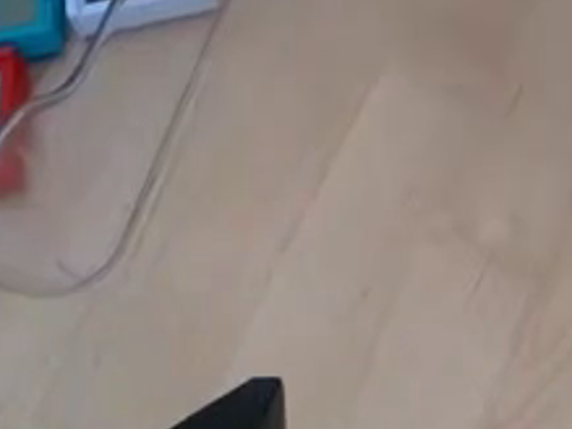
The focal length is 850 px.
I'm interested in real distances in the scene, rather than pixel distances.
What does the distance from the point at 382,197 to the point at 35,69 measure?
0.563 ft

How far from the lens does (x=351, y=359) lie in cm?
31.4

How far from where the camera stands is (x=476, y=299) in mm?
316

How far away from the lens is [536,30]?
367 millimetres

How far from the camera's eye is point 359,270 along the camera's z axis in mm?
330

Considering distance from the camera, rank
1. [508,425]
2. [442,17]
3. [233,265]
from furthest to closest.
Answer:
1. [442,17]
2. [233,265]
3. [508,425]

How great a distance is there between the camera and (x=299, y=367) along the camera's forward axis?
1.037ft

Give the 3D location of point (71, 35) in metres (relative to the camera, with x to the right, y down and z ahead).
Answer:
(-0.096, -0.081, 0.406)

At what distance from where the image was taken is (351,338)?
318mm

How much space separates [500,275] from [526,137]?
0.207 ft

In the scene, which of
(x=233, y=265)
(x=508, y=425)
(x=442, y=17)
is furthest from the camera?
(x=442, y=17)

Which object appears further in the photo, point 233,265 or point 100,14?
point 100,14

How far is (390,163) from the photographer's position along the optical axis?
1.144ft

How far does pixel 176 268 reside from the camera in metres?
0.344

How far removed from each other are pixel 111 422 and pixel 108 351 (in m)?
0.028

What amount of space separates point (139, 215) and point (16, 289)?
0.185 feet

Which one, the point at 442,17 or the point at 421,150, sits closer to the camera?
the point at 421,150

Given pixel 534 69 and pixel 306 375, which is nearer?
pixel 306 375

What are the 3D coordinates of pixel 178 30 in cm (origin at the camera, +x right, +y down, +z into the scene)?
(-4.7, -8.3, 39.9)

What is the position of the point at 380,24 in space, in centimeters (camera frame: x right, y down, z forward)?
(4.3, -8.4, 38.1)

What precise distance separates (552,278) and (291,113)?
0.131m

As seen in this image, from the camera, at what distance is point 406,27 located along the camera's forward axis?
0.378 m

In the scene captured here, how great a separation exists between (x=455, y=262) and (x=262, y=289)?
76 millimetres
